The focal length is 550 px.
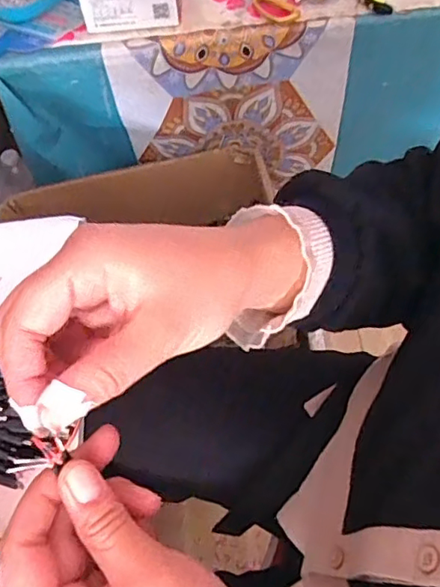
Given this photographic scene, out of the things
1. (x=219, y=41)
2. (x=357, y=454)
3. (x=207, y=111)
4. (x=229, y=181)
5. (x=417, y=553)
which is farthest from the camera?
(x=229, y=181)

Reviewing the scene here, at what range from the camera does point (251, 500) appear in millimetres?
523

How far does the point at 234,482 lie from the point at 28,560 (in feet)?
1.04

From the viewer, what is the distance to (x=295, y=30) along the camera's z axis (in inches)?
26.72

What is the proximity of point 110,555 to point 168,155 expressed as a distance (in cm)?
70.9

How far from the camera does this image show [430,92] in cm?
77.6

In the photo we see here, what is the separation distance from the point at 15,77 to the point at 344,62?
0.43m

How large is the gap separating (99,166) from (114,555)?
733mm

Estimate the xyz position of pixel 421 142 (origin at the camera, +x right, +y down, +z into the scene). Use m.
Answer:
(0.310, -0.233, 0.848)

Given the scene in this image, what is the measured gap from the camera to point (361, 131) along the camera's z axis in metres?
0.83

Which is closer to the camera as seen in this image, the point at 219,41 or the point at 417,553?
the point at 417,553

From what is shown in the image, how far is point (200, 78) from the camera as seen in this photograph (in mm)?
728

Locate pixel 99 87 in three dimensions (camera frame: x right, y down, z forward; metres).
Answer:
(-0.162, -0.276, 0.724)

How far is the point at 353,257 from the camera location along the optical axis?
1.009ft

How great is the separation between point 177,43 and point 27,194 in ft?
1.18

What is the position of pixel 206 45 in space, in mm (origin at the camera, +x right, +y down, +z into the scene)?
(-18, -316, 689)

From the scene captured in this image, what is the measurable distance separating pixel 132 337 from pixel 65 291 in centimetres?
3.3

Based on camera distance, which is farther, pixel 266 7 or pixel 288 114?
pixel 288 114

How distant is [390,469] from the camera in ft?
1.01

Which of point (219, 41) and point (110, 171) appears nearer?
point (219, 41)

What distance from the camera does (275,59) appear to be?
2.350ft

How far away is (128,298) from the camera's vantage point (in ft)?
0.76

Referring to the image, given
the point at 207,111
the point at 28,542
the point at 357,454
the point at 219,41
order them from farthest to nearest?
1. the point at 207,111
2. the point at 219,41
3. the point at 357,454
4. the point at 28,542
